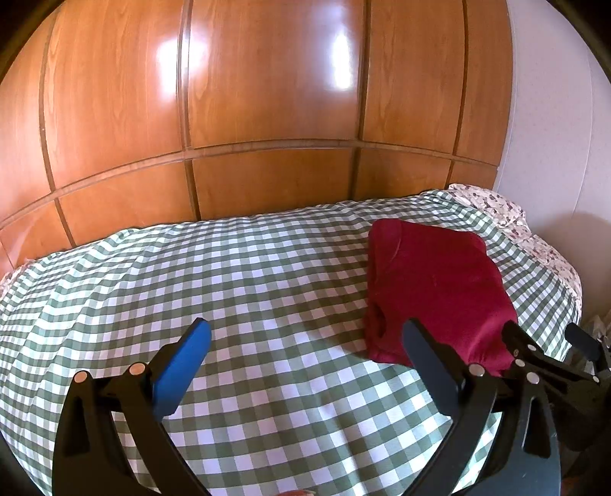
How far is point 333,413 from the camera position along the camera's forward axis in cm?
18.0

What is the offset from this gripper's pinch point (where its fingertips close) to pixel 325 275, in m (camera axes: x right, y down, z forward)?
(0.031, -0.004, 0.208)

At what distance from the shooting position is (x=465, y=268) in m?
0.27

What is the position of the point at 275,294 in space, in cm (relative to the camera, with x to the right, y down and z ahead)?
(-3.8, 5.2, 30.7)

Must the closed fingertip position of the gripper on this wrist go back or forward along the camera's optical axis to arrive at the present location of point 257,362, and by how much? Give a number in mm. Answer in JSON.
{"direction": "forward", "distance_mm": 93}

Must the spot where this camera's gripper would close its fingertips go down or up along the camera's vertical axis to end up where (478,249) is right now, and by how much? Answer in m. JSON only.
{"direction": "up", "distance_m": 0.044}

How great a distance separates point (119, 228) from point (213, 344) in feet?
1.48

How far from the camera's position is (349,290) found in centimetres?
31.8

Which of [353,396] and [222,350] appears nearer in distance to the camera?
[353,396]

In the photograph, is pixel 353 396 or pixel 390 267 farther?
pixel 390 267

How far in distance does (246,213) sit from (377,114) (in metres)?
0.40

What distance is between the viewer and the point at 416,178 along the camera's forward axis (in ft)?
2.02

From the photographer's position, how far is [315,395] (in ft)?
0.64

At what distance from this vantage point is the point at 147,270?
329 mm

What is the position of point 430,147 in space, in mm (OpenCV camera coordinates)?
(366, -313, 562)

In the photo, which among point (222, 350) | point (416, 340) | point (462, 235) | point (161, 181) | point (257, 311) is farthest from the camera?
point (161, 181)

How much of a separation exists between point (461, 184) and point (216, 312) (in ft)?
2.58

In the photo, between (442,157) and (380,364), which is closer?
(380,364)

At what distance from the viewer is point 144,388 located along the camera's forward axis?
2.02 inches

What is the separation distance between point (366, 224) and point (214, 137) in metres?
0.36

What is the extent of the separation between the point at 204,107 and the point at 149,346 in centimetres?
43.9

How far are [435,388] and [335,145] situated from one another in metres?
0.54

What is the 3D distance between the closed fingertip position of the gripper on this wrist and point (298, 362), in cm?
12.4

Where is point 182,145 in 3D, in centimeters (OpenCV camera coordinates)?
(-25.7, -23.0, 40.7)

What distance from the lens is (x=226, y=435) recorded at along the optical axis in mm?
154

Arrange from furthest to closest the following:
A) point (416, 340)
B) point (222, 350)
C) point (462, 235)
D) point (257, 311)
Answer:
point (462, 235) → point (257, 311) → point (222, 350) → point (416, 340)

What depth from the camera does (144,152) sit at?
382 mm
